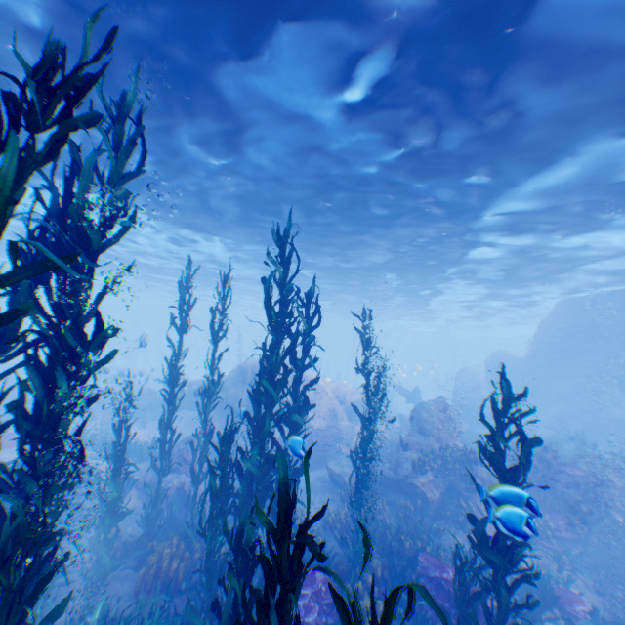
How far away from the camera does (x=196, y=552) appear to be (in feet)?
27.1

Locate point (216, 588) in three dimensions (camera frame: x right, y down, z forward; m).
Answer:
(-2.13, 6.12, 6.93)

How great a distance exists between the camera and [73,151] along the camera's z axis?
12.5 feet

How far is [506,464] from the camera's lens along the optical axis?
1201 cm

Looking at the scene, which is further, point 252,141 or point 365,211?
point 365,211

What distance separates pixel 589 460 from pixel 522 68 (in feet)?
45.1

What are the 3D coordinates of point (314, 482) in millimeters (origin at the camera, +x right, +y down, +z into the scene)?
(103, 7166, 13141)

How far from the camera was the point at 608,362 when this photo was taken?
22.1 meters

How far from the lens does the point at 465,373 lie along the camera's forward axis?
34.0 meters

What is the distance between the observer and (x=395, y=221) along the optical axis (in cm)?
1482

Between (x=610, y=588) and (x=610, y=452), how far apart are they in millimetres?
14989

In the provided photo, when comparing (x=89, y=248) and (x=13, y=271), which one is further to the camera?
(x=89, y=248)

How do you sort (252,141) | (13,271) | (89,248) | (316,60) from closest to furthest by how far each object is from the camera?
(13,271)
(89,248)
(316,60)
(252,141)

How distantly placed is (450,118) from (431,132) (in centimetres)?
65

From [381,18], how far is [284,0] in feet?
6.24

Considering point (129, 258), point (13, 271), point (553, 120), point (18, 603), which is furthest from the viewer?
point (129, 258)

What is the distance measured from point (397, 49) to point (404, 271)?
17052mm

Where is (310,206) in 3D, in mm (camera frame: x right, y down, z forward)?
(-112, -4845, 14289)

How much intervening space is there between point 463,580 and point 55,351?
23.7ft

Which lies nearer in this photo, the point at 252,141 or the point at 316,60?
the point at 316,60

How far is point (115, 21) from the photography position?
267 inches

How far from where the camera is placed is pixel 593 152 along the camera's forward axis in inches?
357

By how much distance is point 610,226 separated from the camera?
43.0 ft
